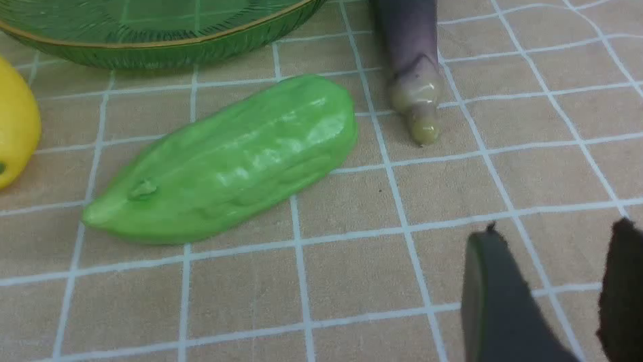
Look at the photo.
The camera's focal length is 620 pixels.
how wide would u say the gourd @ column 226, row 167 is
(Unit: millimeters) Reply in plain English.
The gourd @ column 226, row 167: about 47 mm.
How much does the gourd @ column 226, row 167 measure along its longest side, in millimeters? Reply in plain English.
About 118 mm, I think.
Find the distance between the gourd @ column 226, row 167 and the camera. (Unit: millimeters) Reply in plain English.
About 252 mm from the camera.
